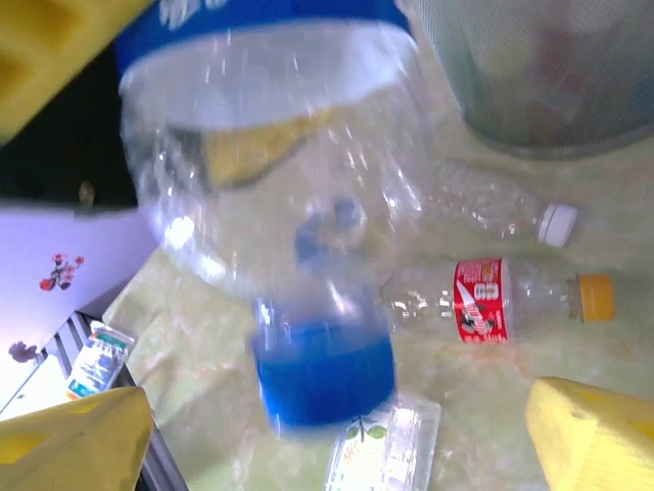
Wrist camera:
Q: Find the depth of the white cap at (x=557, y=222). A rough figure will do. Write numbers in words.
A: two hundred ninety-four millimetres
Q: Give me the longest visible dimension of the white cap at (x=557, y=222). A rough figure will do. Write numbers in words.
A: thirty-one millimetres
